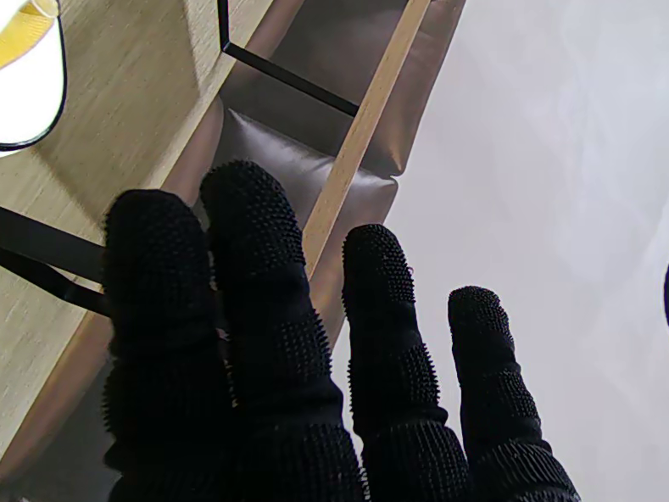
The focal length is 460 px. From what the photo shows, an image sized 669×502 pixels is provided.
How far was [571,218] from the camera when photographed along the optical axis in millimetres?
511

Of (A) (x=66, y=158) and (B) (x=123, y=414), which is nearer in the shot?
(B) (x=123, y=414)

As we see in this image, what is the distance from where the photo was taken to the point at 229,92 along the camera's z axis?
1.735ft

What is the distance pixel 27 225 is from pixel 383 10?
0.503 metres

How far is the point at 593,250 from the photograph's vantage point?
1.652 ft

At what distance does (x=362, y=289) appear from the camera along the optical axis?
11.0 cm

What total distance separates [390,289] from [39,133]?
0.160 meters

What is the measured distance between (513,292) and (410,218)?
0.139 metres

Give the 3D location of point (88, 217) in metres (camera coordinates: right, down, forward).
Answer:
(-0.183, -0.025, 0.375)

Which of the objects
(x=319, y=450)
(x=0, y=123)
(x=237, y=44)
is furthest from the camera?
(x=237, y=44)

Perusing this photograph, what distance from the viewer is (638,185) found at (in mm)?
527

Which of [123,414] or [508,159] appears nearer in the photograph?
[123,414]

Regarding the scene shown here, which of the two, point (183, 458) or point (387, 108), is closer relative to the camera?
point (183, 458)

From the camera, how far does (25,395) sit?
1.333 ft

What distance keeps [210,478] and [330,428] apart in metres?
0.020

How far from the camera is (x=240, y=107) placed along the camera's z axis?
52.7cm

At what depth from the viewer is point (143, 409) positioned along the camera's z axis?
0.080 meters

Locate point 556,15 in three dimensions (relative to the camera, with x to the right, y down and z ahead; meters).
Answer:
(0.295, -0.313, 0.585)

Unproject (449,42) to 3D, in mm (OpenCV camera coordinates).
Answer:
(144, -258, 565)

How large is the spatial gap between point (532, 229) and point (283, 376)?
0.486 m

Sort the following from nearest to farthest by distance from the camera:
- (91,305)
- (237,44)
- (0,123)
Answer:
(0,123) → (91,305) → (237,44)

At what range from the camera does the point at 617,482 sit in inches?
17.63

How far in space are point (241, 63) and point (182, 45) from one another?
0.144 meters
